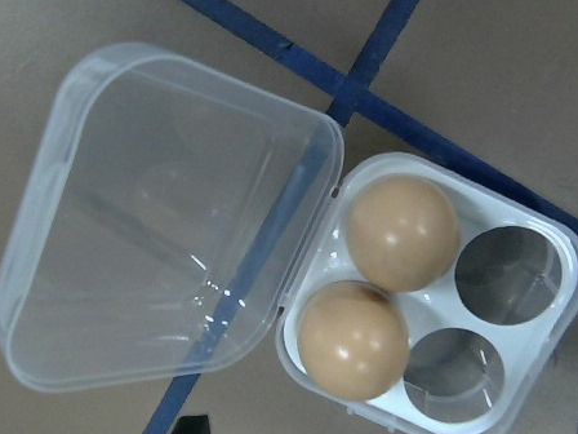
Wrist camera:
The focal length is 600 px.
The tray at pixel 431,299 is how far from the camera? 23.2 centimeters.
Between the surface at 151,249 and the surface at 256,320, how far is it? 5.6 centimeters.
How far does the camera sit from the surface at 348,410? 27.5 centimeters.
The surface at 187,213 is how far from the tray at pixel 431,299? 11.1 centimeters.
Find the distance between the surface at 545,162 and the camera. 24.6 centimeters.
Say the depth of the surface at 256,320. 27.1 centimeters.
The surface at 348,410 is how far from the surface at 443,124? 13.7 centimeters.
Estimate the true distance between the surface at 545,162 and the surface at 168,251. 16.8 centimeters.
